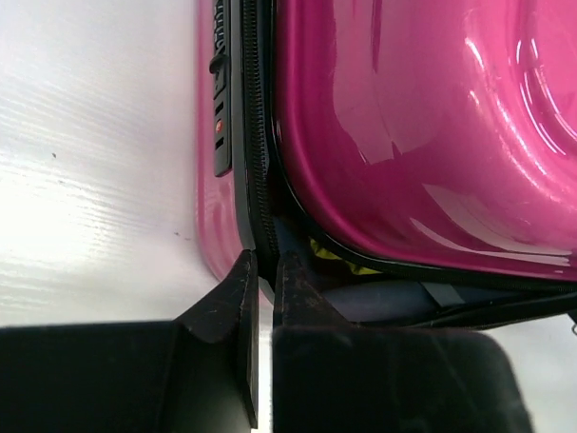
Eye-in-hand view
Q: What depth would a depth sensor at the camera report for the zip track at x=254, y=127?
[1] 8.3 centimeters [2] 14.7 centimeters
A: 2
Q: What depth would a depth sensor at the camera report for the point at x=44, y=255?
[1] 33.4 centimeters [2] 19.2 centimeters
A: 2
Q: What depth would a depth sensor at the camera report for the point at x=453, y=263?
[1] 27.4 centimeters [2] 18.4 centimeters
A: 2
